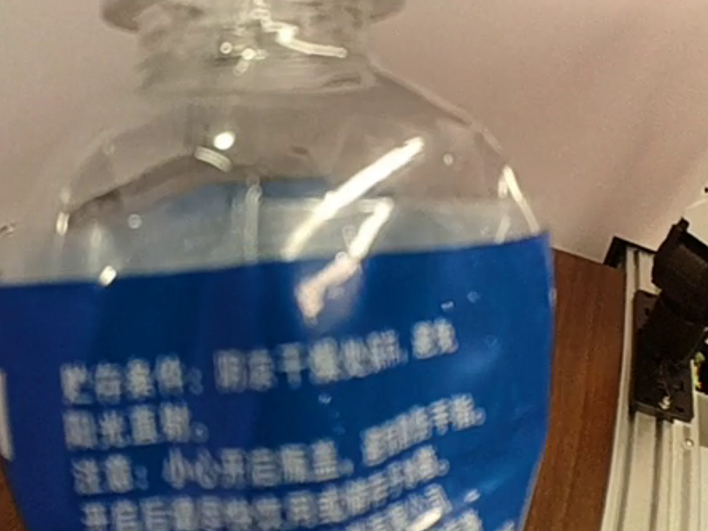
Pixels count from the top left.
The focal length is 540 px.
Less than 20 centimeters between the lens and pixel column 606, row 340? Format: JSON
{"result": false}

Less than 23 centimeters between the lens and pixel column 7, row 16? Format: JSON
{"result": false}

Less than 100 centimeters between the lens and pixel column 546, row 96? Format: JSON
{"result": true}

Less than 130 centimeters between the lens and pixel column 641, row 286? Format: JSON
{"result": true}

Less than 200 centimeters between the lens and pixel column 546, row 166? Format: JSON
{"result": true}

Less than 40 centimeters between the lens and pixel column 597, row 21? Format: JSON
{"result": false}

